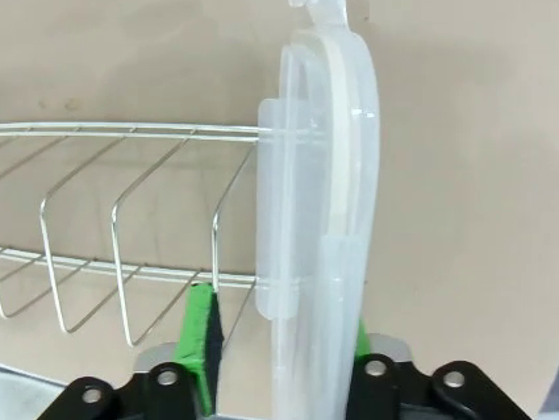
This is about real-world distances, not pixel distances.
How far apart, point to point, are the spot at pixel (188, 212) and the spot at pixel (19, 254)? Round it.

14cm

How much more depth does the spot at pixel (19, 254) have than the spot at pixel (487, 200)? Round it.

6cm

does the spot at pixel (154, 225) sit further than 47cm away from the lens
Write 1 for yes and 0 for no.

0

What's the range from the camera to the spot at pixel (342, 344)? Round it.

10cm

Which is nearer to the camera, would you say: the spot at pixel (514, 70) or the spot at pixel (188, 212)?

the spot at pixel (514, 70)

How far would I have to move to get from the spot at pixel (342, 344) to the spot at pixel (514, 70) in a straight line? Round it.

19cm

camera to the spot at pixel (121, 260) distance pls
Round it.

29cm

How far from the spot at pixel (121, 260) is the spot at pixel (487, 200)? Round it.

22cm

